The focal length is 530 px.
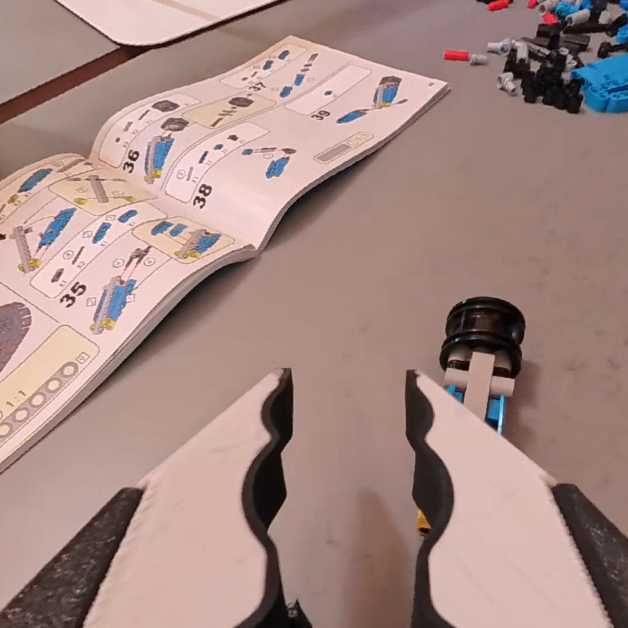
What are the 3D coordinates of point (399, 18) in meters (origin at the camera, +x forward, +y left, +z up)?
(0.437, -0.067, 0.204)

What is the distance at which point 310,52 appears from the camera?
15.93 inches

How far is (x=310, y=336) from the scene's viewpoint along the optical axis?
232 mm

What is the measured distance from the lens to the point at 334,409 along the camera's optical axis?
204mm

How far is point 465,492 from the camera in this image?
3.37 inches

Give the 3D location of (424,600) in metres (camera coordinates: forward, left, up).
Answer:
(0.066, -0.016, -0.041)

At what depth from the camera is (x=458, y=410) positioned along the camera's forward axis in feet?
0.362

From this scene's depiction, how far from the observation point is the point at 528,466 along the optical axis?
0.091 metres

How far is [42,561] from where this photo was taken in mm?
172

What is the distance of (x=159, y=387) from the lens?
0.721ft

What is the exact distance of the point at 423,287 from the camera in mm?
247
